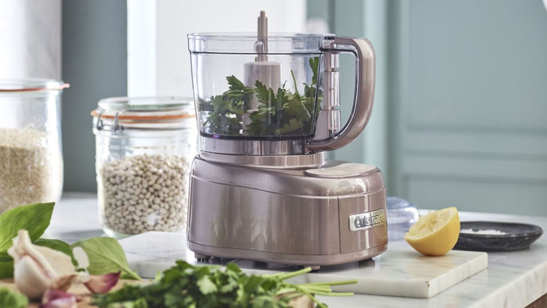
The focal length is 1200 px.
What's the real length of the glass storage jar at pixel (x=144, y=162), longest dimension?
0.6 feet end to end.

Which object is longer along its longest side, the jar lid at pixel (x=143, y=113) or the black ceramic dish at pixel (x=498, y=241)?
Probably the jar lid.

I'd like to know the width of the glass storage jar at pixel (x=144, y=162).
Probably around 0.4 feet.

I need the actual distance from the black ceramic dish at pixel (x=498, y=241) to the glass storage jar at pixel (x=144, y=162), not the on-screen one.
That's roughly 1.6 feet.

